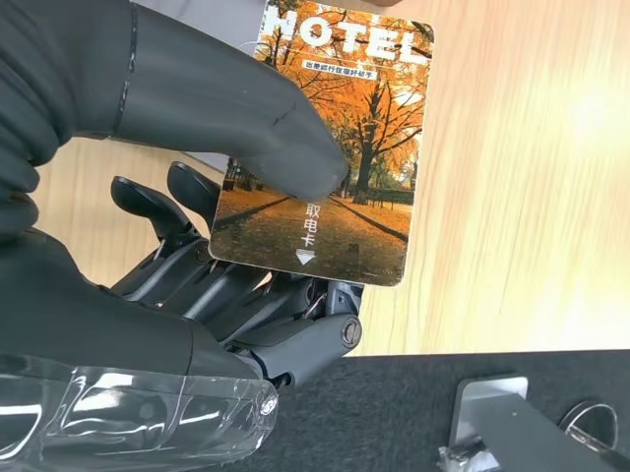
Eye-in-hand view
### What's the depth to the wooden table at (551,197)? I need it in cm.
31.5 cm, roughly.

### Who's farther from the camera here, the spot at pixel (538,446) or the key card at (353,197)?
The more distant is the spot at pixel (538,446).

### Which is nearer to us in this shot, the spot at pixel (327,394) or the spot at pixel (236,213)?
It's the spot at pixel (236,213).

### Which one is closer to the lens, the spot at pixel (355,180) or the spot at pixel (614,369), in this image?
The spot at pixel (355,180), by the look of it.

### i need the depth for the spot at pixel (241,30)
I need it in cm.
Approximately 22.1 cm.

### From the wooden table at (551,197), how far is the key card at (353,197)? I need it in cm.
About 25.2 cm.

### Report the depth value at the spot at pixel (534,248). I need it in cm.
Maybe 31.5 cm.

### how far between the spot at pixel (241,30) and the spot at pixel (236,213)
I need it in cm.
I'd say 13.9 cm.

